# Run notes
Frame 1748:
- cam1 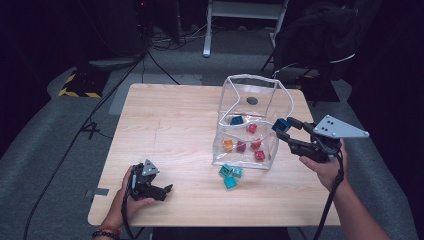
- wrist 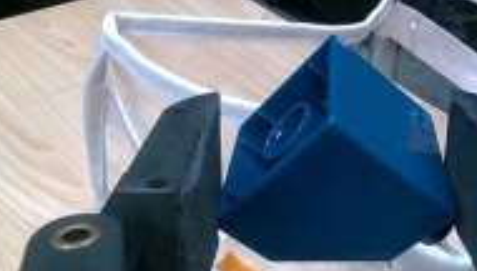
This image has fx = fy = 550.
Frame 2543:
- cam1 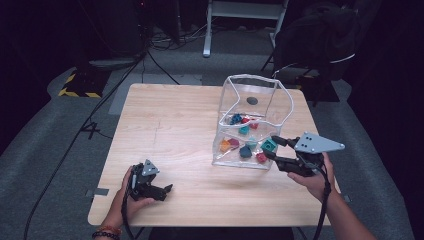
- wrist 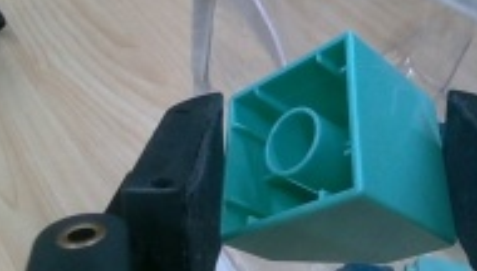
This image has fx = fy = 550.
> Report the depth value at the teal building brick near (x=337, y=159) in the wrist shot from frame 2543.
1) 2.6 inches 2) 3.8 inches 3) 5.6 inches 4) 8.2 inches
2)
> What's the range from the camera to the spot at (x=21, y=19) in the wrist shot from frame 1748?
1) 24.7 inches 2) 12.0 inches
1)
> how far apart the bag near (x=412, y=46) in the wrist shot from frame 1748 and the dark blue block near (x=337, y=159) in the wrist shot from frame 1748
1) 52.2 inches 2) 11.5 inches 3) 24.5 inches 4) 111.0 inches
2)
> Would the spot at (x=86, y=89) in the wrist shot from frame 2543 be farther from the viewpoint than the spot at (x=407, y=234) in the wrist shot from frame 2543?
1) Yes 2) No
1)
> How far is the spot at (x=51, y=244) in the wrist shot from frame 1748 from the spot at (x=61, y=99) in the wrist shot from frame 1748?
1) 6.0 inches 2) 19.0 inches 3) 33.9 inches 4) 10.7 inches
2)
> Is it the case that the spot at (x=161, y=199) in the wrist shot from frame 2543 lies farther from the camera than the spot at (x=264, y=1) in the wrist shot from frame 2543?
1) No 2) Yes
1)
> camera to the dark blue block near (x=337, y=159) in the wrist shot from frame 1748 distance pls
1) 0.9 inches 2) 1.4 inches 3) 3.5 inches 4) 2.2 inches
3)
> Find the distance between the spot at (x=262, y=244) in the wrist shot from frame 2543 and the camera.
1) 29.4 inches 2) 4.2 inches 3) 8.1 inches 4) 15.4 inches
2)
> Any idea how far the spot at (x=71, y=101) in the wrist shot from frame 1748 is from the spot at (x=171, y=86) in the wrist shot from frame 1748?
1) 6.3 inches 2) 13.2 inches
2)
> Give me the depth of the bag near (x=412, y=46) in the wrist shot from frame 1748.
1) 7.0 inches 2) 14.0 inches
2)
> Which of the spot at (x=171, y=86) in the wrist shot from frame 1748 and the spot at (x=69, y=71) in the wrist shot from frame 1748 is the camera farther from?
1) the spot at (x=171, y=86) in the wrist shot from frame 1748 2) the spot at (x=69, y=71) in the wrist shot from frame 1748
2)
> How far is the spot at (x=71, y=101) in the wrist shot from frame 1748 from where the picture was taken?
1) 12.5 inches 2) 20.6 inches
2)
